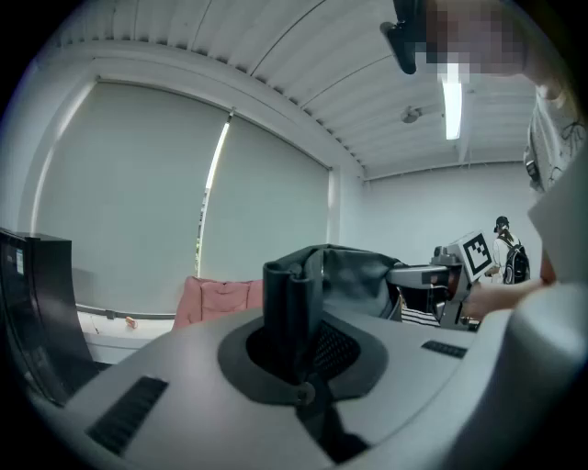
Relative to the camera, pixel (314, 240) sits at a depth of 2.02 m.
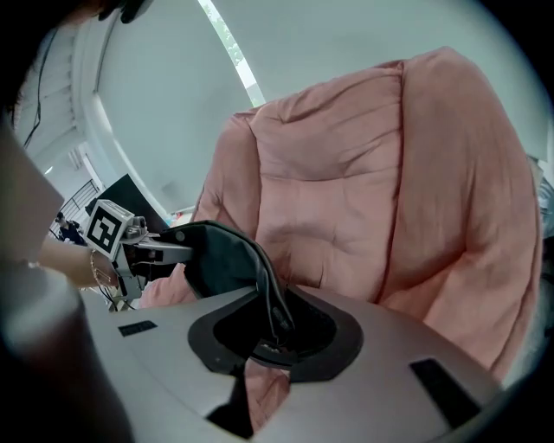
Relative to the camera, pixel (349, 223) sits at a depth of 0.23 m.
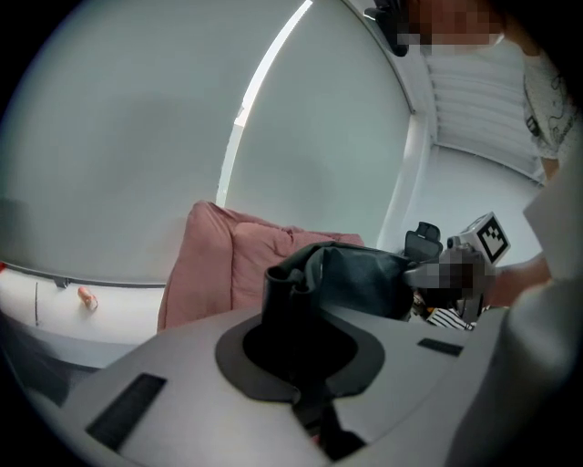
Relative to the camera, pixel (182, 306) sits at a depth of 0.21 m.
